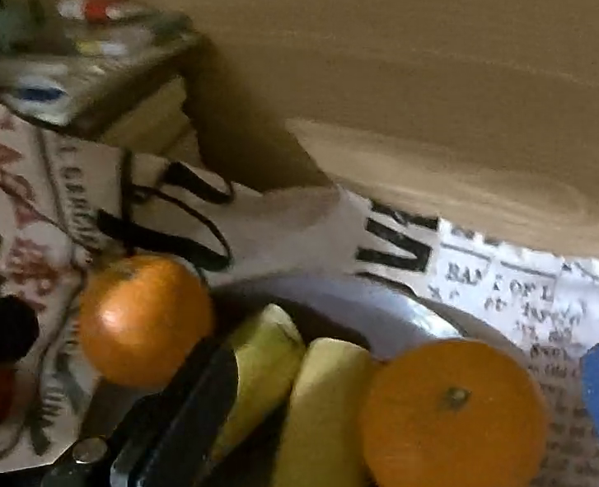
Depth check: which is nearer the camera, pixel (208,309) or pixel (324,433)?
Pixel (324,433).
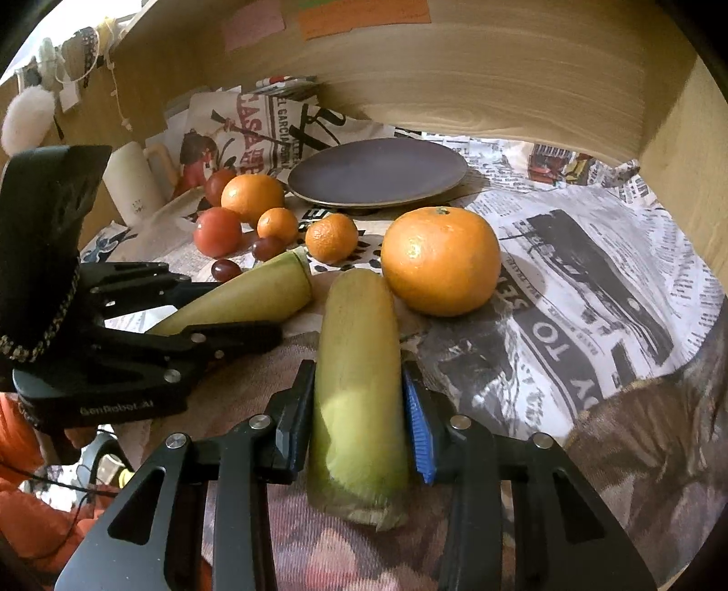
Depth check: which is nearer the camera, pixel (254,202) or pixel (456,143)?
Pixel (254,202).
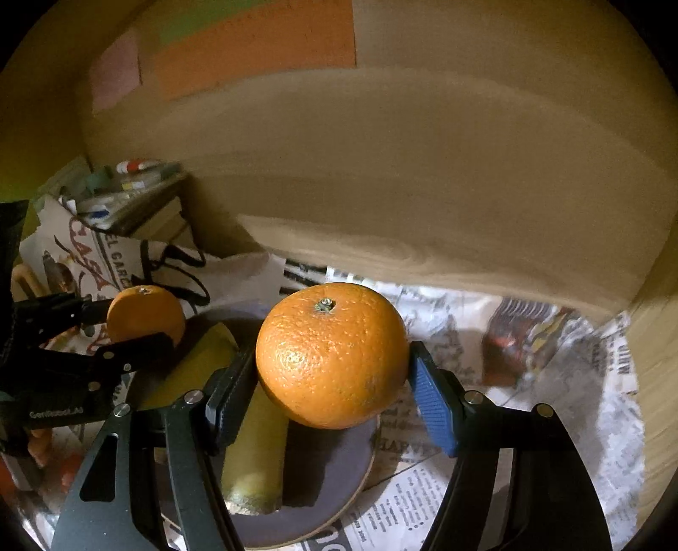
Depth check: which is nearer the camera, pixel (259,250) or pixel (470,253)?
Pixel (470,253).
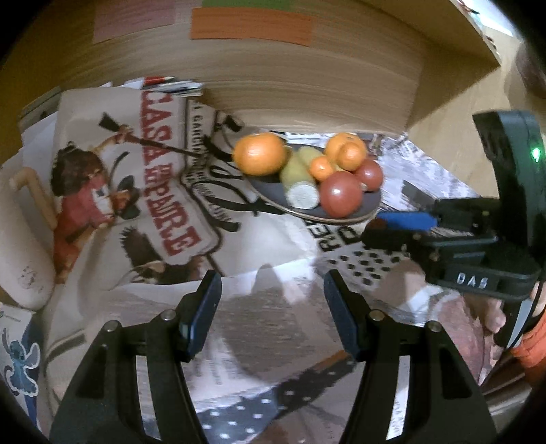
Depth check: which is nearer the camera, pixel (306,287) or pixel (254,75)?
Pixel (306,287).
